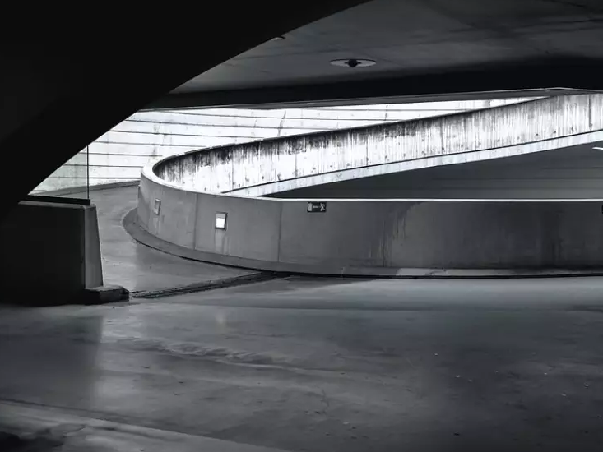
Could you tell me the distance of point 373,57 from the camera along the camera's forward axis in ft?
34.3

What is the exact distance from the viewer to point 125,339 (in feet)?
28.3

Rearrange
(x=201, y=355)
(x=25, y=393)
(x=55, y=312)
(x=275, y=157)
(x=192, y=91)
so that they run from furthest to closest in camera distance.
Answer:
(x=275, y=157), (x=192, y=91), (x=55, y=312), (x=201, y=355), (x=25, y=393)

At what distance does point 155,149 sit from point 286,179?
6492mm

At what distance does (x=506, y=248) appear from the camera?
1429 centimetres

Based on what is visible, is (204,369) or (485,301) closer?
(204,369)

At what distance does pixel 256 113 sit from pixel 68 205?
900 inches

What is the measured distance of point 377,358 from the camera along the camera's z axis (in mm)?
7759

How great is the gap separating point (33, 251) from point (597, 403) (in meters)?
7.32

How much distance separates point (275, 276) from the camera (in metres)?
14.2

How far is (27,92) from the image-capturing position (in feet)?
13.9

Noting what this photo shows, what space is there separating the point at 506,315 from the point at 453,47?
3.18 meters

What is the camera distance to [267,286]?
13.1 metres

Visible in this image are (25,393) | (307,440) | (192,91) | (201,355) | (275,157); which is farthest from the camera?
(275,157)

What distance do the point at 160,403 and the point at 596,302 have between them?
677cm

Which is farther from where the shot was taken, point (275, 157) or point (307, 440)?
point (275, 157)

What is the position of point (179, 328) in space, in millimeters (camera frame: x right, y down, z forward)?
(-1304, 1095, 9300)

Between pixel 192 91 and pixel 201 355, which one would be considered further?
pixel 192 91

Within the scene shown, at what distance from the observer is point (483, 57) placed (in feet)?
33.8

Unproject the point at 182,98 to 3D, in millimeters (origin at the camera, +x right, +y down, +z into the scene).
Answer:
(-2015, -2163, 14498)

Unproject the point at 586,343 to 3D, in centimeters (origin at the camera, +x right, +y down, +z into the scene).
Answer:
(278, 114, 842)

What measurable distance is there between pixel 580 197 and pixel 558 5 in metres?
21.3

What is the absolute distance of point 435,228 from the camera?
1437 cm
